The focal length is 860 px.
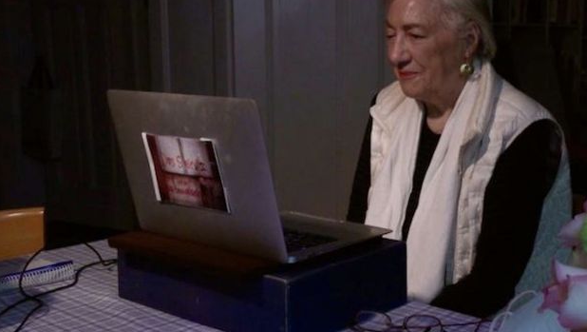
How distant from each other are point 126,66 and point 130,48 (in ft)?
0.31

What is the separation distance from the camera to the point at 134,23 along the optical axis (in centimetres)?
410

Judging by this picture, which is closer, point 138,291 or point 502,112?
point 138,291

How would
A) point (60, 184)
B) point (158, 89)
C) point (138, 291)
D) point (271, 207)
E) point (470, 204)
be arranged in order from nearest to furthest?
1. point (271, 207)
2. point (138, 291)
3. point (470, 204)
4. point (158, 89)
5. point (60, 184)

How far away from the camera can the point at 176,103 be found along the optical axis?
1196 millimetres

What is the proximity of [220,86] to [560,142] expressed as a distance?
61.2 inches

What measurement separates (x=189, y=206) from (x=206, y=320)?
0.16 meters

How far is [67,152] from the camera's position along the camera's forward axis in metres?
4.66

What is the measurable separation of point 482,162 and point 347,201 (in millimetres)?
1491

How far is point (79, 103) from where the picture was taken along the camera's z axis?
4561 mm

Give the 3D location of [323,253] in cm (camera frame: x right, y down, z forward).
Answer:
(4, 12, 120)

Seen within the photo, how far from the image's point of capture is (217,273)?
1177 mm

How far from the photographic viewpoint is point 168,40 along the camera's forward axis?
3348 millimetres

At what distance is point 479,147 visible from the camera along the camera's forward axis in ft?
5.81

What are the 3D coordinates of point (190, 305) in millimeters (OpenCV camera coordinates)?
(-150, 204, 1255)

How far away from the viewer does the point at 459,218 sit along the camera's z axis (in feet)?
5.82

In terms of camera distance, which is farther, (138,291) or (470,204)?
(470,204)

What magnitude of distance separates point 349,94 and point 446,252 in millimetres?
1460

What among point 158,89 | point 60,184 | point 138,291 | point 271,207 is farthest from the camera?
point 60,184

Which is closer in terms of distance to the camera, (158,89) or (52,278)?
(52,278)

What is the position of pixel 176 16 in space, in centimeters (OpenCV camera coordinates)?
(-44, -57, 330)

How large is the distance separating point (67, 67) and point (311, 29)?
1975 millimetres

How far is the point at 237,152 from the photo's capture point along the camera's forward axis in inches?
44.2
